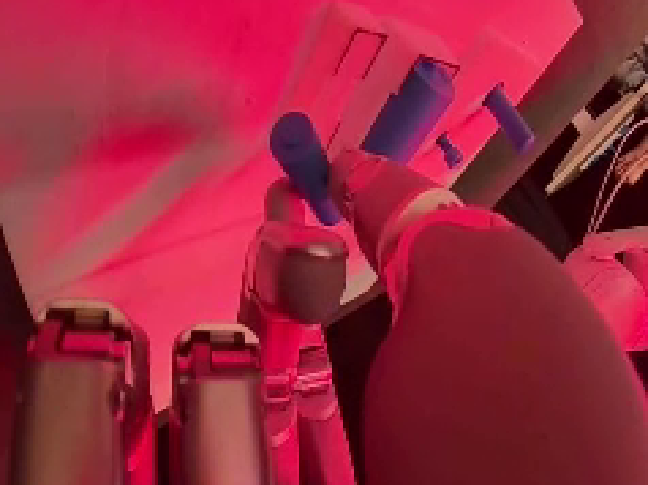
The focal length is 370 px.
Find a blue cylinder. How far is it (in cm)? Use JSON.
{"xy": [420, 99], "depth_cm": 14.3}
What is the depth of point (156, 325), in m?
0.193
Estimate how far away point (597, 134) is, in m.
1.365
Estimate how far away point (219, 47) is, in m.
0.099
